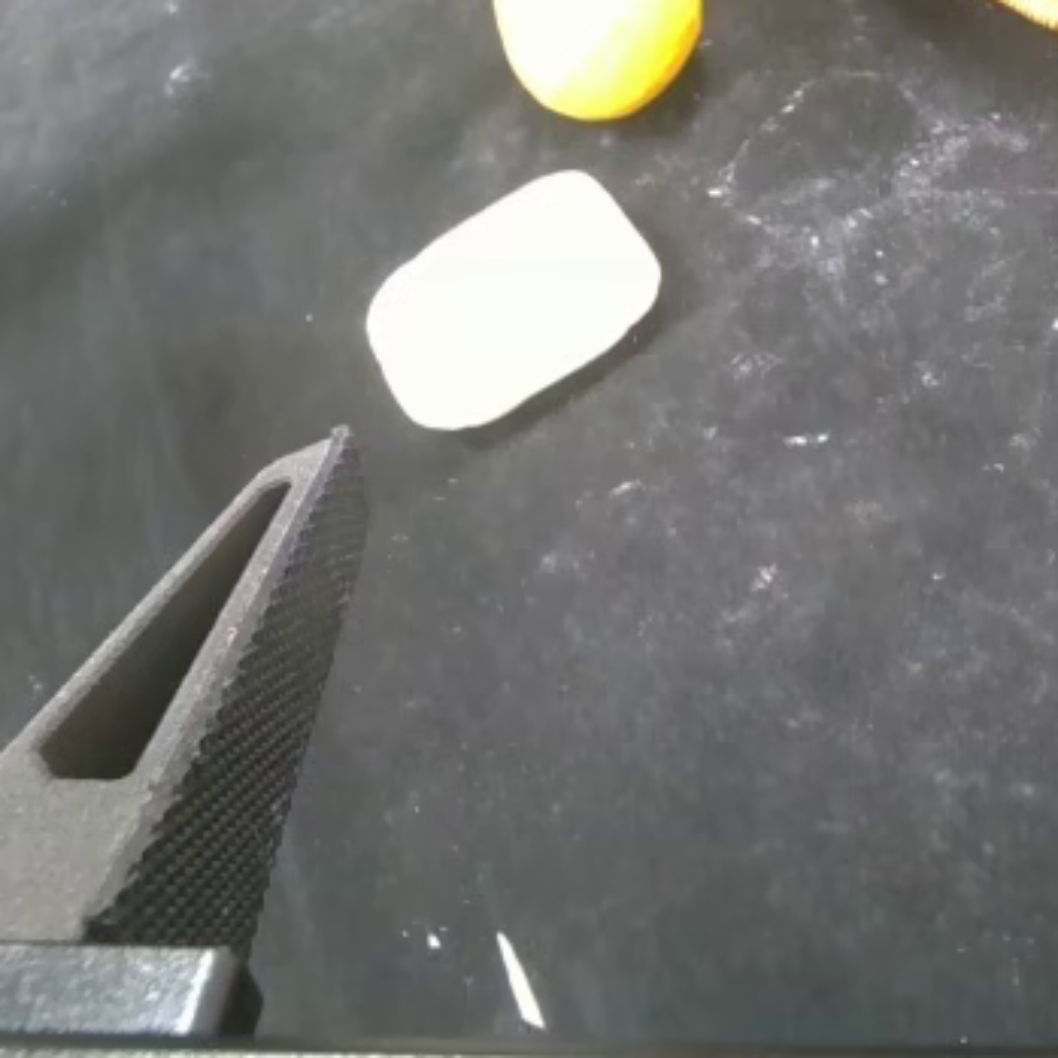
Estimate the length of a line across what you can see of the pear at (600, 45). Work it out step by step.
True size ≈ 6.5 cm
Endpoints: (501, 45), (695, 45)
Size in pixels = 695 − 501 = 194 px
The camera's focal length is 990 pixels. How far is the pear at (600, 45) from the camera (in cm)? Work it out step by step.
Distance from the camera = focal length × true size / size in pixels = 990 × 6.5 / 194 = 33.2 cm
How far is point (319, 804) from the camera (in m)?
0.256
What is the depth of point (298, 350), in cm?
34.2
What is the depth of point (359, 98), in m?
0.403
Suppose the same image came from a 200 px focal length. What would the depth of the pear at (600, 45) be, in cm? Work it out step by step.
Distance from the camera = focal length × true size / size in pixels = 200 × 6.5 / 194 = 6.7 cm
